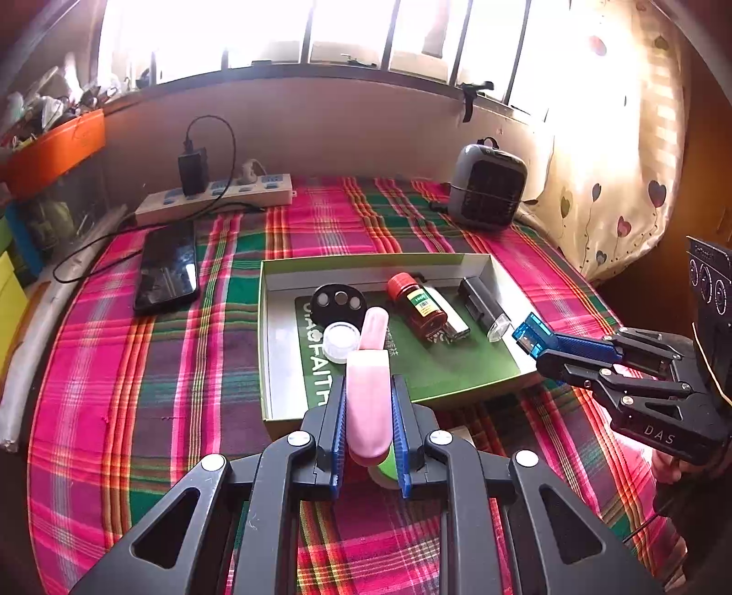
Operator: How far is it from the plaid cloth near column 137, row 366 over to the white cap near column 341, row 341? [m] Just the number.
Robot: 0.177
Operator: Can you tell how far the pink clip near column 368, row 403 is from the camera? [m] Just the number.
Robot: 0.103
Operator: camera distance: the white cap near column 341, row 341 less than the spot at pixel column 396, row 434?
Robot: No.
